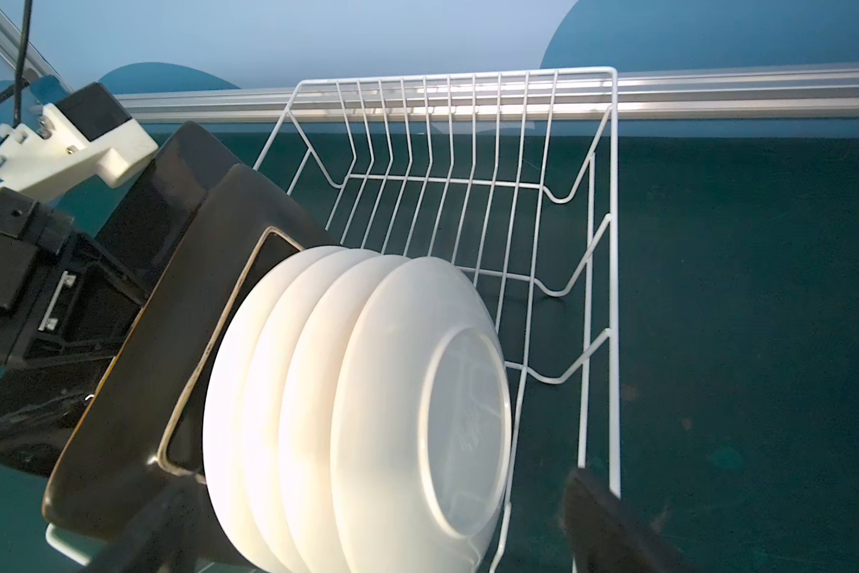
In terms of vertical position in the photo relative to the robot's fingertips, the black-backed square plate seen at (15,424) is further up.
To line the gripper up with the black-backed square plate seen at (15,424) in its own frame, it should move 18 cm to the left and 7 cm down.
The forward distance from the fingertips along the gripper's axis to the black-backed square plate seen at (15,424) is 8 cm.
